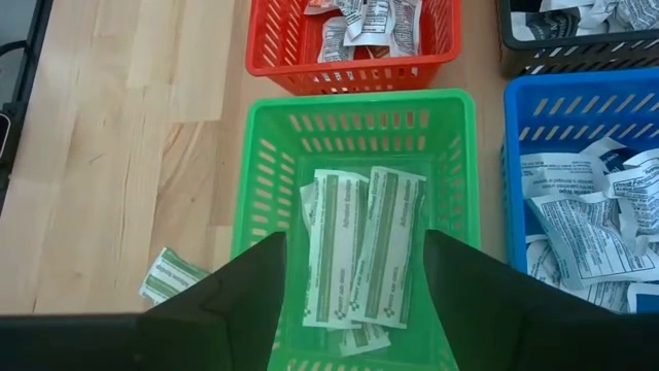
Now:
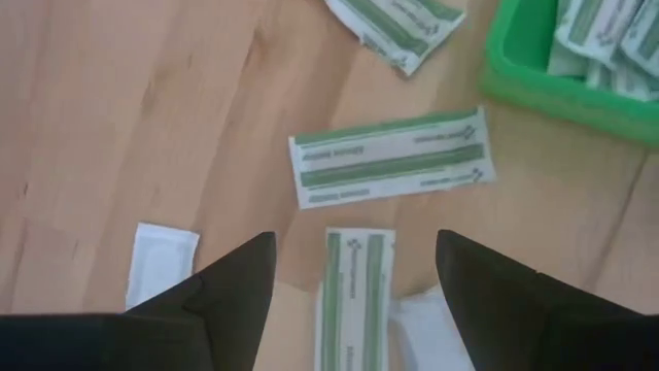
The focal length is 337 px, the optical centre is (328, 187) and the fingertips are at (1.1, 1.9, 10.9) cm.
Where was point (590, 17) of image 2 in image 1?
[325, 302]
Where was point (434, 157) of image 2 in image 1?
out of view
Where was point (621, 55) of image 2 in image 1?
[355, 321]
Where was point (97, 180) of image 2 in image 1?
out of view
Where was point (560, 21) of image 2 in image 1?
[306, 312]
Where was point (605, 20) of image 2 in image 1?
[336, 302]
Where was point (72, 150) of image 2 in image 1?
out of view
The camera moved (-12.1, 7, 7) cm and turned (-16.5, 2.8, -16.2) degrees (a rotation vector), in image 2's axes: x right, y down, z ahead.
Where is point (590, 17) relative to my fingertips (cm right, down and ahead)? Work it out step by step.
In image 1: (325, 302)
Lens distortion: small
Corrected for the turn = (325, 302) rotated by (16.5, -2.8, 16.2) degrees = (292, 195)
Disparity in x = 292 − 590 = -298 px
Pixels from centre = 292 − 328 = -36 px
Depth = (focal length × move right − pixels from centre × move ahead) ÷ disparity = (337 × (-12.1) − (-36) × 7) ÷ (-298) = (-4077.7 − (-252)) ÷ (-298) = -3825.7 ÷ (-298) = 12.8 cm
Right of the camera ≈ 10.1 cm
Down from the camera ≈ -6.5 cm
Offset = (right, down, depth) − fingertips = (10.1, -6.5, 12.8) − (1.1, 1.9, 10.9) = (9.0, -8.4, 1.9) cm
Would closing now pinch that exact spot? no
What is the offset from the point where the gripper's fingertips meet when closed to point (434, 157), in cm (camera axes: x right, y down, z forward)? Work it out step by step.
In image 1: out of view, so can't triangulate
Depth by eye ≈ 15.1 cm
Right of the camera = (x − centre x) × depth ÷ focal length = (434 − 328) × 15.1 ÷ 337 = 4.7 cm
Down from the camera = (y − centre y) × depth ÷ focal length = (157 − 187) × 15.1 ÷ 337 = -1.3 cm
Offset = (right, down, depth) − fingertips = (4.7, -1.3, 15.1) − (1.1, 1.9, 10.9) = (3.6, -3.2, 4.2) cm
Would closing now pinch that exact spot? no
